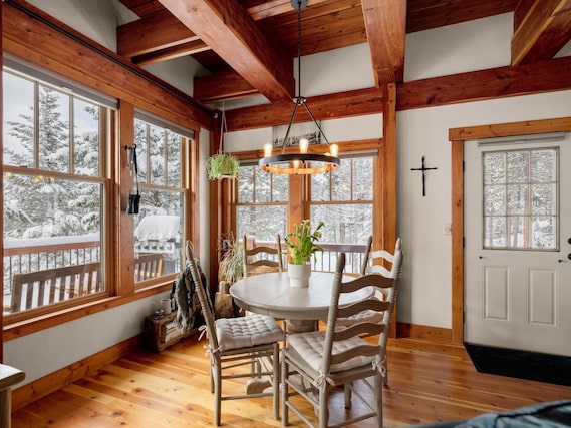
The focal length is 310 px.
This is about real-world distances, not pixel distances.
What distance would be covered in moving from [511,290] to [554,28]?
224 cm

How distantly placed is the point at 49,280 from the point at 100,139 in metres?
1.26

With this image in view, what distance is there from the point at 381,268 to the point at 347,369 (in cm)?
97

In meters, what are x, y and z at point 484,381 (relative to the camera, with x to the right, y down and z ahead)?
(1.55, 1.31, 2.46)

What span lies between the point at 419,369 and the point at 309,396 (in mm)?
1333

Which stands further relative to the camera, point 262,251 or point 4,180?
point 262,251

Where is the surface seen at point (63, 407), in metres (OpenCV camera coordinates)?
(-1.51, 1.31, 2.11)

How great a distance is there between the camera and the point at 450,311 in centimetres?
321

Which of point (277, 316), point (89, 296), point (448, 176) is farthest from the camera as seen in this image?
point (448, 176)

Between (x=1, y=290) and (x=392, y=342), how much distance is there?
325cm

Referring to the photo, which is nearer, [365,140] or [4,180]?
[4,180]

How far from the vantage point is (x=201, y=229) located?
13.0ft

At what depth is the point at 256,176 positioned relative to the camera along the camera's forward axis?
4117mm

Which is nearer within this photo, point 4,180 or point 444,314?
point 4,180

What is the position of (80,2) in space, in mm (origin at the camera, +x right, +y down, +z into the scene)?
(-1634, -1689, 2474)

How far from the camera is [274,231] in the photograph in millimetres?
4003

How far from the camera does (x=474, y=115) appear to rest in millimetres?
3150

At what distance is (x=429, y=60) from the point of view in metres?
3.30

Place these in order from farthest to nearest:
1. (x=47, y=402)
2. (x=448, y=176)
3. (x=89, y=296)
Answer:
1. (x=448, y=176)
2. (x=89, y=296)
3. (x=47, y=402)

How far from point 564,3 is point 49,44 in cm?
351

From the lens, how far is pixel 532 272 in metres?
2.98

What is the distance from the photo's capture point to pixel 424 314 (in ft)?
10.8

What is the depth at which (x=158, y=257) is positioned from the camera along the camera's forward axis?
338 cm
